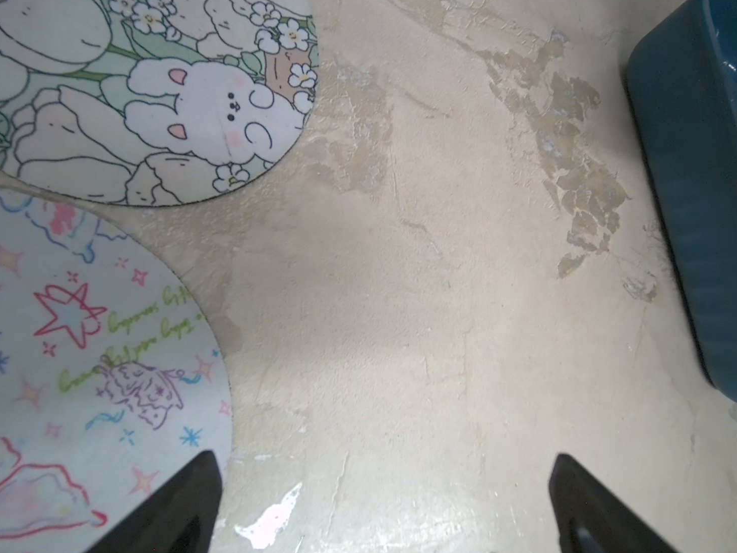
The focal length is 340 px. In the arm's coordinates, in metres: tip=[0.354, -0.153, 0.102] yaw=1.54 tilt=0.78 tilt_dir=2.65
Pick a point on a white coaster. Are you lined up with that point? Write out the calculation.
White coaster: pixel (78, 396)
Going straight down, the gripper lands at: (328, 422)
Offset right in the image ≈ -0.100 m
Offset up in the image ≈ 0.015 m
Image right, in the arm's axes = (cos(yaw), sin(yaw)) = (cos(1.54), sin(1.54)) = (0.031, 1.000)
Image up, in the arm's axes = (-sin(yaw), cos(yaw)) = (-1.000, 0.031)
Move = offset right * image right + offset up * image up = -0.100 * (0.031, 1.000) + 0.015 * (-1.000, 0.031) = (-0.018, -0.100) m
New position = tip + move = (0.354, -0.153) + (-0.018, -0.100) = (0.336, -0.253) m
Length of the move = sqrt((-0.018)^2 + (-0.100)^2) = 0.102 m
Lined up (within 0.02 m)? 0.102 >= 0.02, so no
